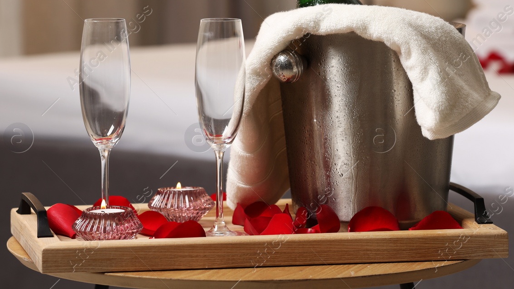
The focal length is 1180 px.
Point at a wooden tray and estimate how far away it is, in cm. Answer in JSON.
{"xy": [261, 247], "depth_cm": 113.7}
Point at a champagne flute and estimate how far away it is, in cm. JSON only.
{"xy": [219, 95], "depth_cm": 118.8}
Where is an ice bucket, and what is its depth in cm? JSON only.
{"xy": [357, 131], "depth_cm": 120.4}
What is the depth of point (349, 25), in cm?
117.5
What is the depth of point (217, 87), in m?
1.19
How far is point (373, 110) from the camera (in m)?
1.20
